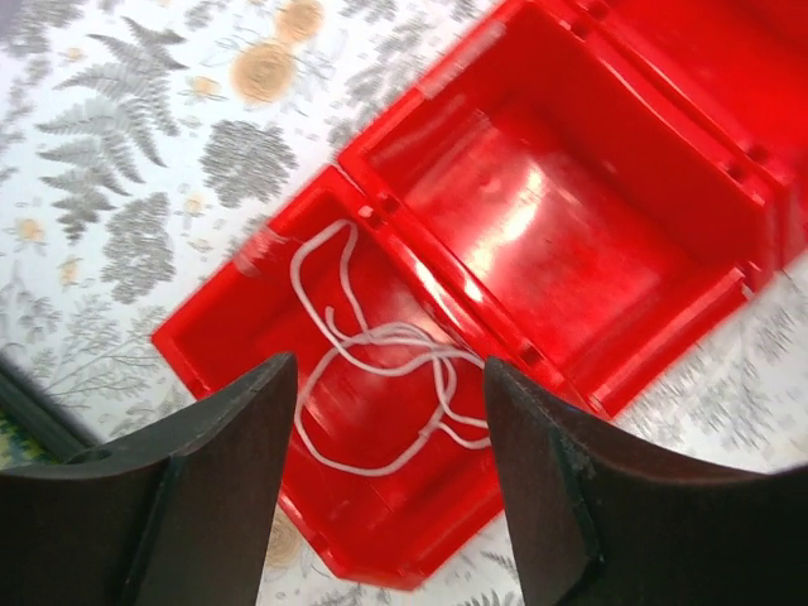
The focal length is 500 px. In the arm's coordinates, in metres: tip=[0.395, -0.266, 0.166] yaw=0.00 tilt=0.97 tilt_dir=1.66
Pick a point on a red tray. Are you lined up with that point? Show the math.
Red tray: at (551, 220)
Spot straight below the gripper: (422, 360)
Offset right in the picture ≈ 0.073 m
Offset up in the picture ≈ 0.080 m
Picture right, in the arm's axes = (cos(yaw), sin(yaw)) = (cos(0.00), sin(0.00)) = (1.000, 0.000)
Picture up, in the arm's axes = (-sin(yaw), cos(yaw)) = (0.000, 1.000)
Move = offset right × picture right + offset up × picture up = 0.073 × (1.000, 0.000) + 0.080 × (0.000, 1.000) = (0.073, 0.080) m
Goal = tip + move = (0.395, -0.266) + (0.073, 0.080) = (0.468, -0.186) m
Distance to move = √(0.073² + 0.080²) = 0.108 m
Lined up (within 0.02 m)? 0.108 ≥ 0.02, so no
